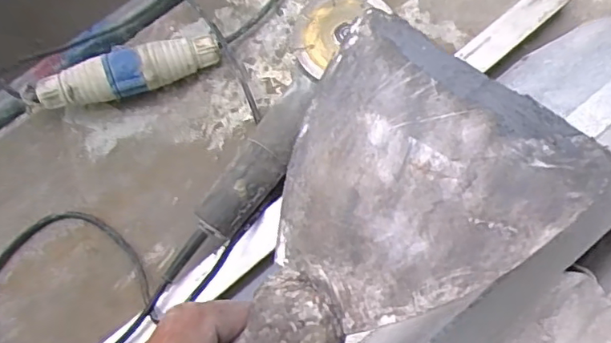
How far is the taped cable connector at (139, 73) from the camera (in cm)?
63.7
